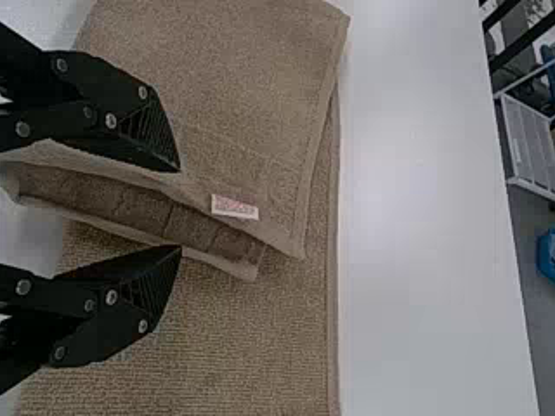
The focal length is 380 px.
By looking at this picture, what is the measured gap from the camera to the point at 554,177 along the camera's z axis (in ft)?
5.907

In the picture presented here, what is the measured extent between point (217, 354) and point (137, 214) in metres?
0.091

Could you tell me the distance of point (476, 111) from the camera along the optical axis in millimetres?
416

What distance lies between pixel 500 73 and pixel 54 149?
8.216ft

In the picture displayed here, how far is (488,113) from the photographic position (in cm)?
42.4

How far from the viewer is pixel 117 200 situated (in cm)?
22.0

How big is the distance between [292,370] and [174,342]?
0.071 metres

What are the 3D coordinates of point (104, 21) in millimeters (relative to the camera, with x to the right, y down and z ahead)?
(-113, -123, 257)

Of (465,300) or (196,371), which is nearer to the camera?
(196,371)

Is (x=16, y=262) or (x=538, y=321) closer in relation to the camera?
(x=16, y=262)

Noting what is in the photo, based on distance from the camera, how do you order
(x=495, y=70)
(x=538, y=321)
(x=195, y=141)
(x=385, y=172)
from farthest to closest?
1. (x=495, y=70)
2. (x=538, y=321)
3. (x=385, y=172)
4. (x=195, y=141)

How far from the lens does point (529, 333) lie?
1.472 m

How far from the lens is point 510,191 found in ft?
5.784

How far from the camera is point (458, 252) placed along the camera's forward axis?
0.323 metres

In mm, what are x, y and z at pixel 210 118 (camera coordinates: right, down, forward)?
(-45, -61, 261)

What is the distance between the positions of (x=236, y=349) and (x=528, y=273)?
181.1cm

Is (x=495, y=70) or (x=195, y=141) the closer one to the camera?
(x=195, y=141)

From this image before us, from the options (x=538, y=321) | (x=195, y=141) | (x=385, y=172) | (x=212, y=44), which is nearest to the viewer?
(x=195, y=141)

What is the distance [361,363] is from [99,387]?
0.512 ft

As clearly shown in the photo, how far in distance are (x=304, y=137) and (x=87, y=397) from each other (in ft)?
0.676

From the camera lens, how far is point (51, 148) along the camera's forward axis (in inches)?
8.13

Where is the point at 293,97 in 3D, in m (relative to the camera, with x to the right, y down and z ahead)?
(0.014, -0.087, 0.296)

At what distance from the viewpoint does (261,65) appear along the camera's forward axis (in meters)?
0.297
